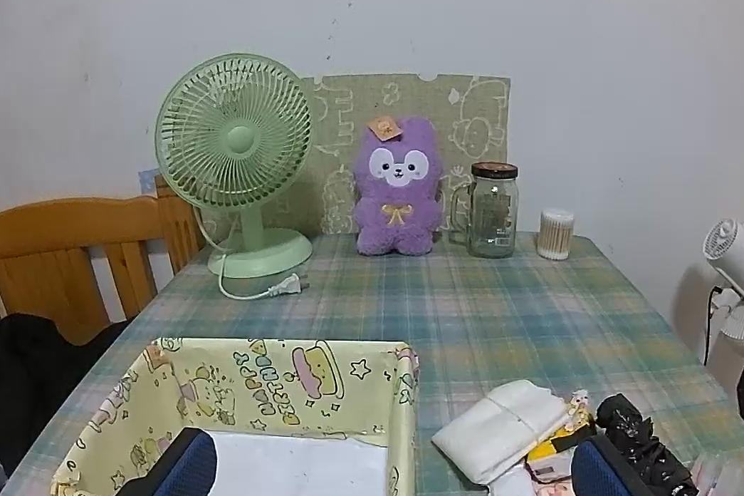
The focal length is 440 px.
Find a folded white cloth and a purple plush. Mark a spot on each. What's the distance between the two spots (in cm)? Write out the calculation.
Folded white cloth: at (505, 427), depth ≈ 29.7 cm
Purple plush: at (396, 188), depth ≈ 63.7 cm
Gap in the image plane ≈ 27.3 cm
Depth gap = 63.7 - 29.7 = 34.0 cm
Distance = √(gap in the image plane² + depth gap²) = √(27.3² + 34.0²) = 43.6 cm
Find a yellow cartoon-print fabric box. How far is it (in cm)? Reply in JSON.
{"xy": [258, 388], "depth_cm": 30.5}
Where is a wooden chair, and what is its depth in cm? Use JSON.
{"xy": [52, 254], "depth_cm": 75.5}
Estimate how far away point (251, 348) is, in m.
0.295
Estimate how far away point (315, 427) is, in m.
0.318
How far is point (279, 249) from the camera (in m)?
0.661
